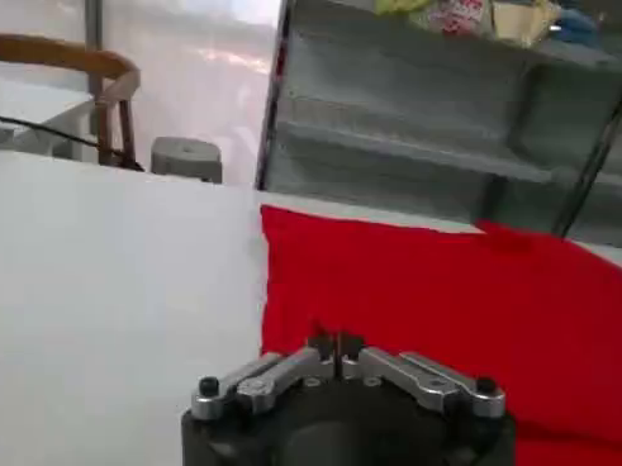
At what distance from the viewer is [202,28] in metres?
1.606

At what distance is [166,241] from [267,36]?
1.431 meters

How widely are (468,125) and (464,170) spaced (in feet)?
0.561

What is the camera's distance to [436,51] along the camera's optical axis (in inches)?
58.55

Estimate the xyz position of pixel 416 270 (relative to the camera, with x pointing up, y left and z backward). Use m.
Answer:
(-0.040, -0.113, -0.449)

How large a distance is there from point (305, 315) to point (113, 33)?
5.524ft

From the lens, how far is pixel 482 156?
1333 mm

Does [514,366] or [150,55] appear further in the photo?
[150,55]

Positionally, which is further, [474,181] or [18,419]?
[474,181]

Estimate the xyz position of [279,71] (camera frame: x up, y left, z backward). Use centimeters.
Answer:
(40.6, 8.0, -105.5)

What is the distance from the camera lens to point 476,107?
5.200 feet

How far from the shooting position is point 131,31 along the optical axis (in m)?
1.598

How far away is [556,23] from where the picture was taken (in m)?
1.162

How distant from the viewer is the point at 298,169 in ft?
5.331

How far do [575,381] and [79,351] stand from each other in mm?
375

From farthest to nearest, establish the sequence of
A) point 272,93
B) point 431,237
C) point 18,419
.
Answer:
point 272,93, point 431,237, point 18,419

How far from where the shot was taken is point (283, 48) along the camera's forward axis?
1.035 m

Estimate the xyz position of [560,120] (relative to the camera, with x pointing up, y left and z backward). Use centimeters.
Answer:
(37.0, -82.6, -138.2)

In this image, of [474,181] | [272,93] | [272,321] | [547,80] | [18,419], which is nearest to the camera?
[18,419]

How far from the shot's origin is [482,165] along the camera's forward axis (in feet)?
4.259

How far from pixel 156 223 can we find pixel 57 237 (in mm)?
91

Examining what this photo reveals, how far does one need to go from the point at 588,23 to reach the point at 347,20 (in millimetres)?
712

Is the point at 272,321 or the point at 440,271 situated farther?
the point at 440,271
